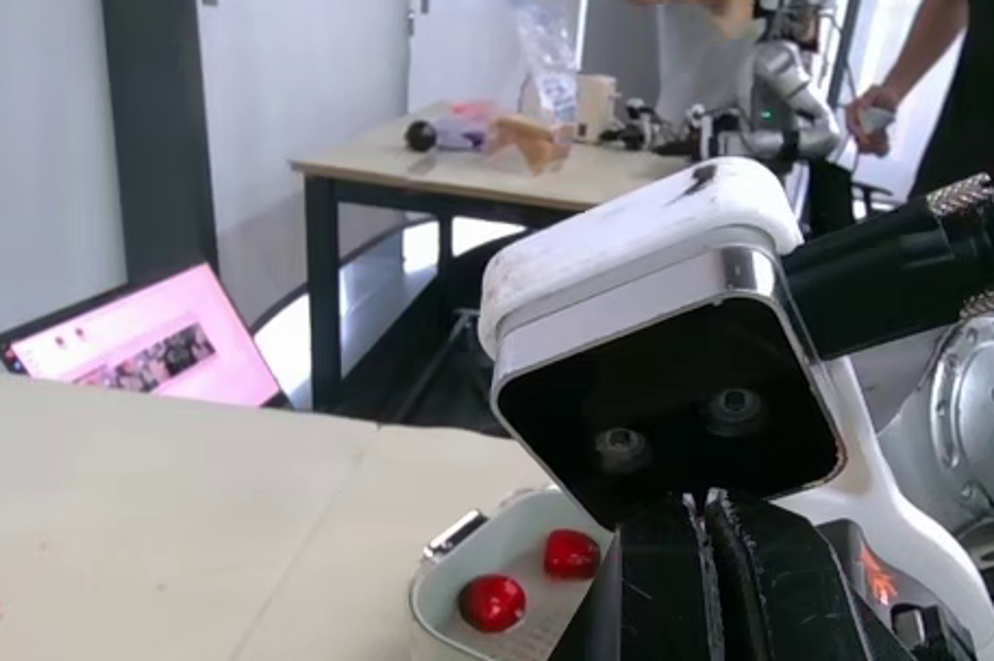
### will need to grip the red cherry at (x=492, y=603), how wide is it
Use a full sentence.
The physical width of the red cherry at (x=492, y=603) comes out to 3 cm.

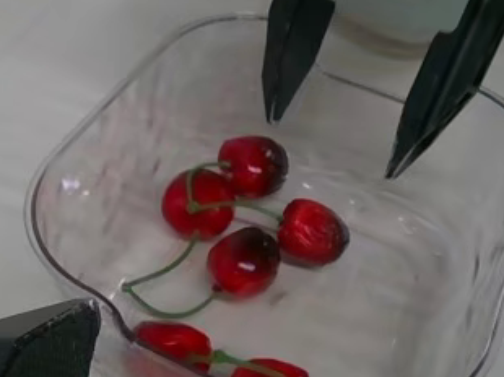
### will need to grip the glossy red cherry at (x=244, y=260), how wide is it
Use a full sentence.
The physical width of the glossy red cherry at (x=244, y=260) comes out to 3 cm.

